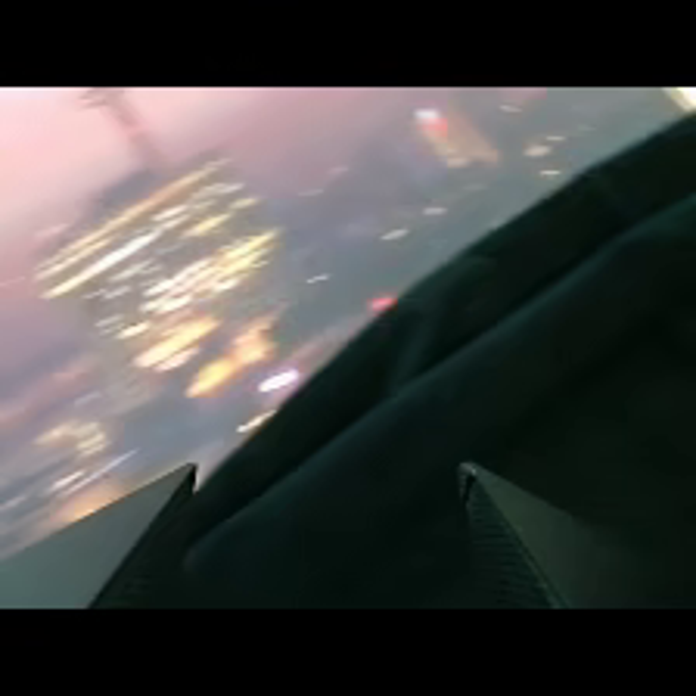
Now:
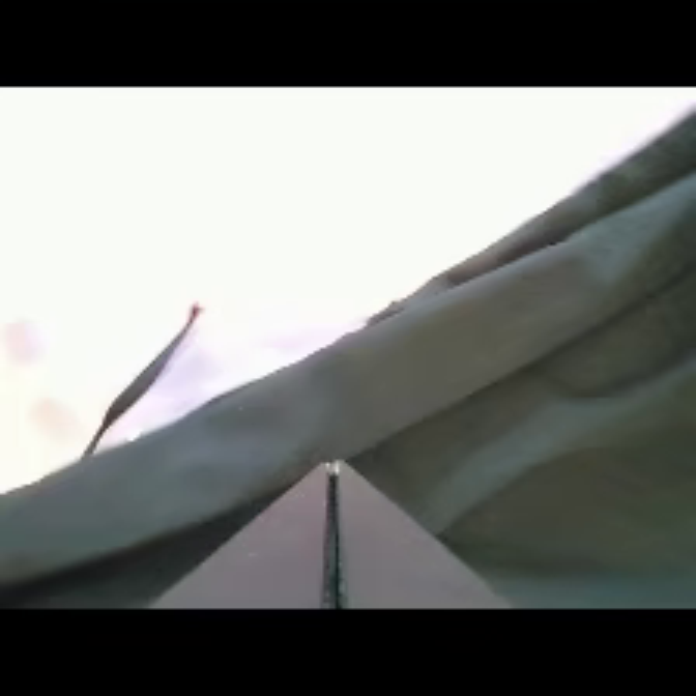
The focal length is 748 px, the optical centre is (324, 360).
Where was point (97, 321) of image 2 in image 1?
out of view
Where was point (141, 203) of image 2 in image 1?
out of view
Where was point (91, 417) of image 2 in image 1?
out of view
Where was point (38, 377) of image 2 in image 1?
out of view
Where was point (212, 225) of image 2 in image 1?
out of view
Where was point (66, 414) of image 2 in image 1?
out of view
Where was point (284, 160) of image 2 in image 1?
out of view
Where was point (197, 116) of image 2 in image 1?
out of view
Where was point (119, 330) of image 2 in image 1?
out of view
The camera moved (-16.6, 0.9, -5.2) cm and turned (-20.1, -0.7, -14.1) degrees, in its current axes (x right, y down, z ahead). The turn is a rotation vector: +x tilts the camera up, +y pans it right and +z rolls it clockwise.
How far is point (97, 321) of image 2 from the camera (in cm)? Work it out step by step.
Match in image 1: out of view, so can't triangulate
Depth ≈ 38.7 cm
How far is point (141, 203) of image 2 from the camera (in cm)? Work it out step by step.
Match in image 1: out of view, so can't triangulate
Depth ≈ 38.6 cm
